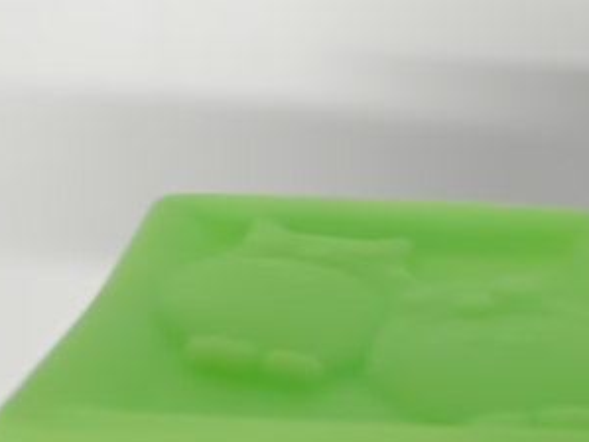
What's the range from the camera to the surface at (438, 115) in meters?
0.223 m
Along the camera's viewing axis, how much farther is the surface at (507, 14) than the surface at (351, 220) in meters?
0.114 m
Taking 0.09 m as the threshold, is the surface at (544, 32) beyond it from the camera? Reply YES or NO.
YES
The surface at (487, 115) is less than 0.4 m from camera, true? Reply YES or NO.
YES
